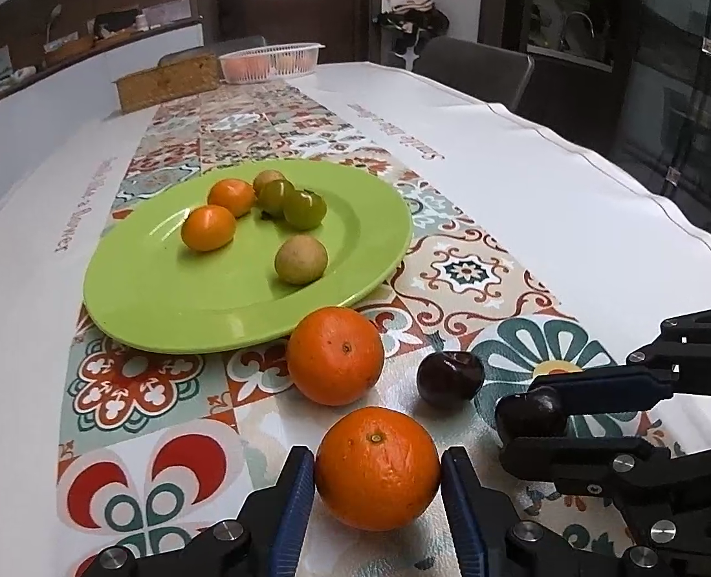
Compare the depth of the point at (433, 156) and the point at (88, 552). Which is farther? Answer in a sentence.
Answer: The point at (433, 156) is the farther one.
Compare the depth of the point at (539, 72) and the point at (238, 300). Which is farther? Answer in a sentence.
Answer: The point at (539, 72) is the farther one.
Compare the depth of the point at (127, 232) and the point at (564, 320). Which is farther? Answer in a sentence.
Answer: The point at (127, 232) is the farther one.
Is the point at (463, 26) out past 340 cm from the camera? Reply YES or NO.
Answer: NO
